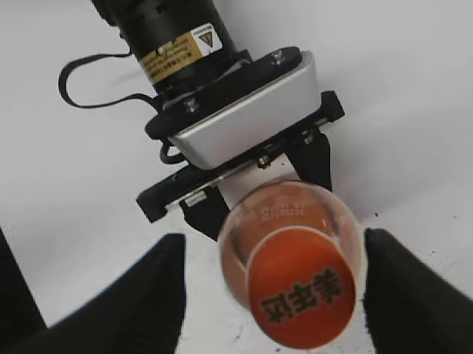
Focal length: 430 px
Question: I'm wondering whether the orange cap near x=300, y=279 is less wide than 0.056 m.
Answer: yes

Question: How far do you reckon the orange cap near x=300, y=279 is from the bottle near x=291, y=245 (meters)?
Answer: 0.009

